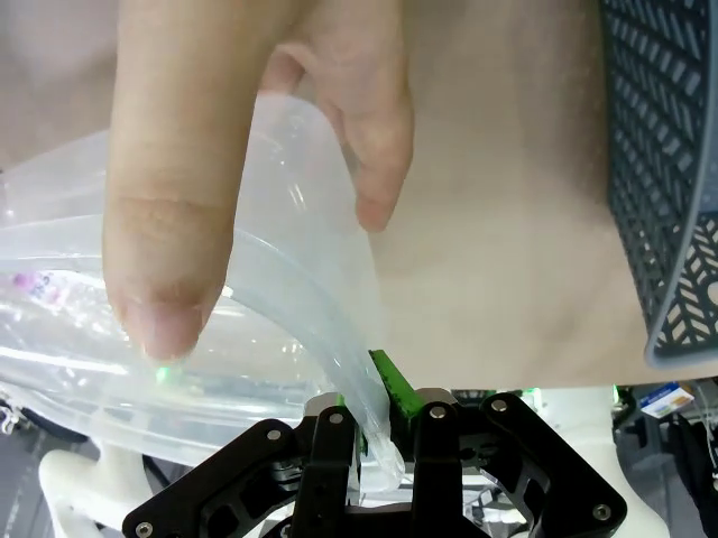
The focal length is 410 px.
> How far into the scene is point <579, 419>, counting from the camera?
About 0.506 m from the camera.
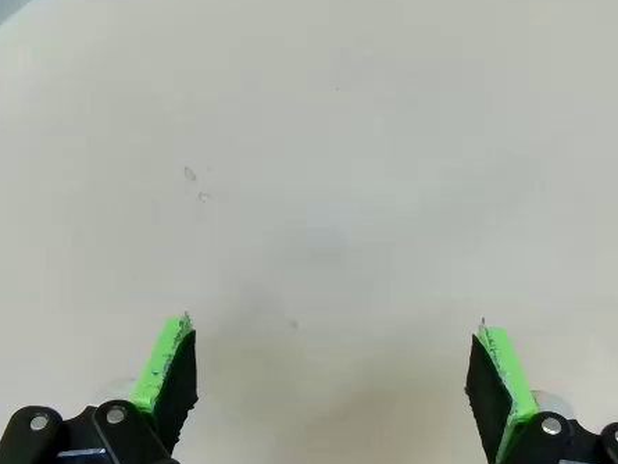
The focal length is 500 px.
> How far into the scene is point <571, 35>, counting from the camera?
About 0.229 m from the camera.
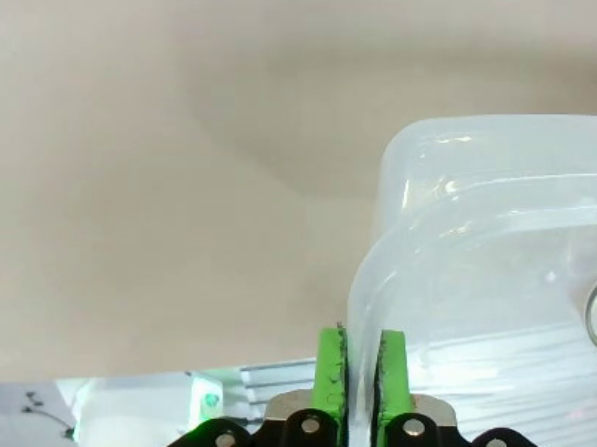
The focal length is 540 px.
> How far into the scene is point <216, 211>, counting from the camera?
About 0.351 m from the camera.
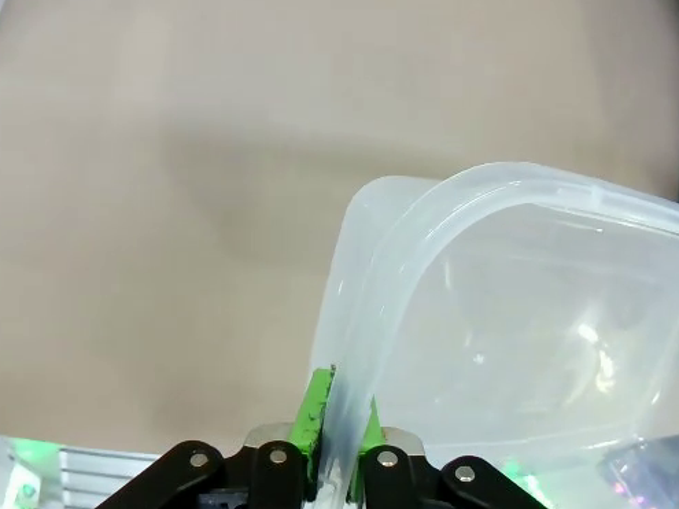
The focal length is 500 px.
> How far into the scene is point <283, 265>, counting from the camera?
About 0.343 m from the camera.
